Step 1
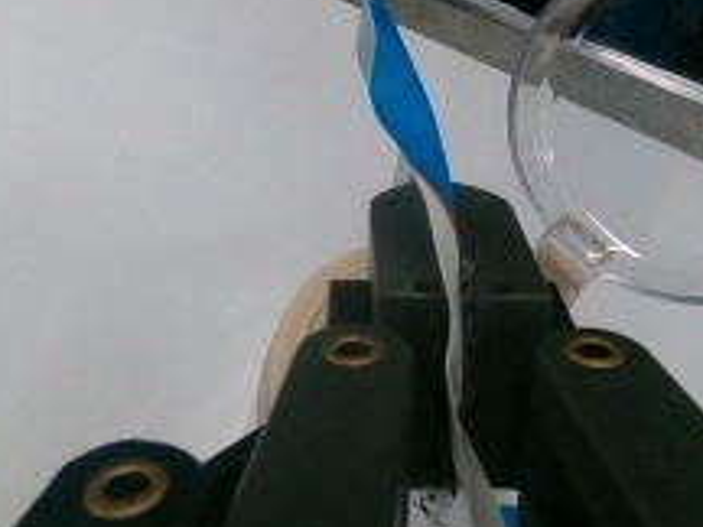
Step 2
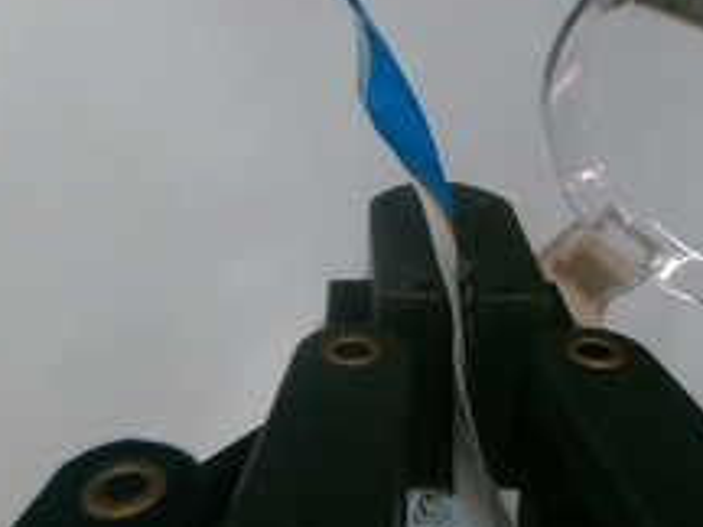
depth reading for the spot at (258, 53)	29 cm
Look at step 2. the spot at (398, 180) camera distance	28 cm
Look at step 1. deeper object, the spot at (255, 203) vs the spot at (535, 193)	the spot at (255, 203)
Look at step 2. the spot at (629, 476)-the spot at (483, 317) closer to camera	the spot at (629, 476)
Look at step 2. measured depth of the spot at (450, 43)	31 cm
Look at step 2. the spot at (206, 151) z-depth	27 cm
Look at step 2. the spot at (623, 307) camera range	28 cm
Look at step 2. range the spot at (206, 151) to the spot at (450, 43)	12 cm
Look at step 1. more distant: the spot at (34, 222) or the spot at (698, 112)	the spot at (34, 222)
